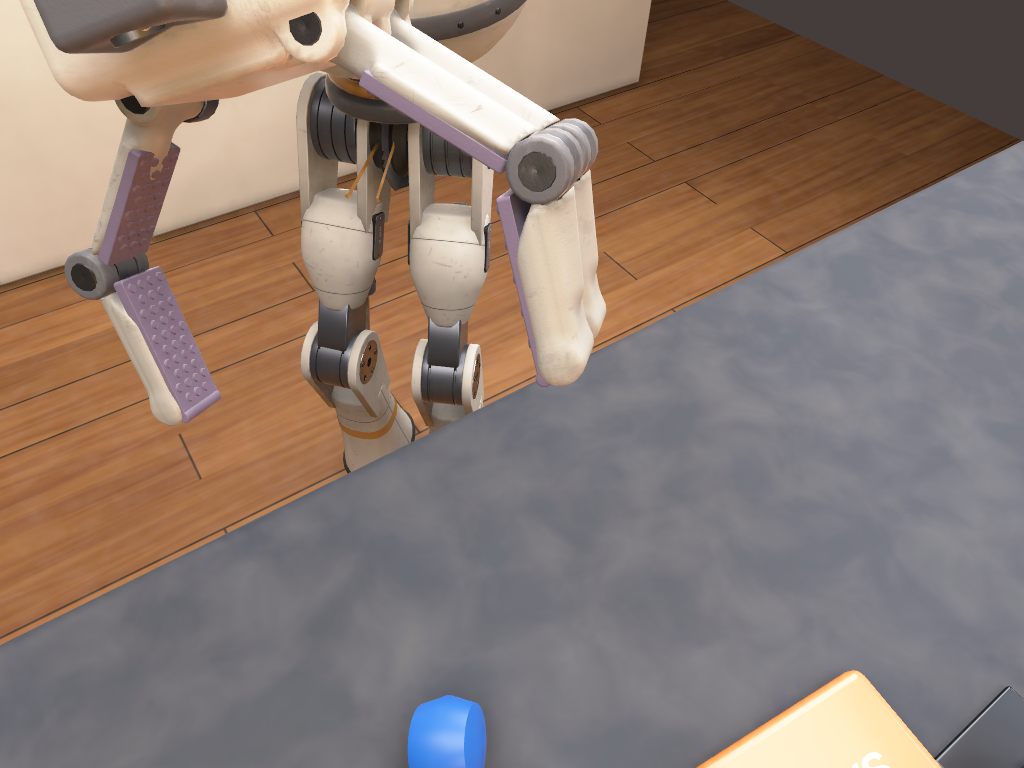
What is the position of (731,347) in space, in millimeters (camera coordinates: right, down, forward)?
(173, -29, 580)

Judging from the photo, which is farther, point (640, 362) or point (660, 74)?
point (660, 74)

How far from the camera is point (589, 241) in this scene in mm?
198

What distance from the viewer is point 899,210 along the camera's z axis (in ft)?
2.335

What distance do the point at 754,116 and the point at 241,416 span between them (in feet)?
6.164

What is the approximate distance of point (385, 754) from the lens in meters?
0.376

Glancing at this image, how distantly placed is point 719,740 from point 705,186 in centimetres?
195.6

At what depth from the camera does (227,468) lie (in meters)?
1.430

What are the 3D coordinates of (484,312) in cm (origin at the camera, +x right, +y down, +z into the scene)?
(-6.5, -17.0, 174.7)

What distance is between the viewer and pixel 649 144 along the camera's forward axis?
89.65 inches

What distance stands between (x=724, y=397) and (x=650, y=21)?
278.7cm

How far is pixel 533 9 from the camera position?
2.115 meters

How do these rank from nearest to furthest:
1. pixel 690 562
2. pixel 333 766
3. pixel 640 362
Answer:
pixel 333 766 < pixel 690 562 < pixel 640 362

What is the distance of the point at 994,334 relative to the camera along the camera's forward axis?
597 millimetres

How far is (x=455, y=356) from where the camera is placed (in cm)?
102.7

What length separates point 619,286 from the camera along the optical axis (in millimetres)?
1822

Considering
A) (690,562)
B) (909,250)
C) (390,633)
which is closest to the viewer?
(390,633)

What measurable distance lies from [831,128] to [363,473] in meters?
2.365

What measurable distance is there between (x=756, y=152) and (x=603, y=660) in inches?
85.07

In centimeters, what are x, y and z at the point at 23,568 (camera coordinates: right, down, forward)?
(-85.1, 32.1, 127.9)

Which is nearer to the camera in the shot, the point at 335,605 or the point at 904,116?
the point at 335,605

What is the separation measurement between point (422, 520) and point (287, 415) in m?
1.131

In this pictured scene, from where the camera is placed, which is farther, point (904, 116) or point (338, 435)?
point (904, 116)
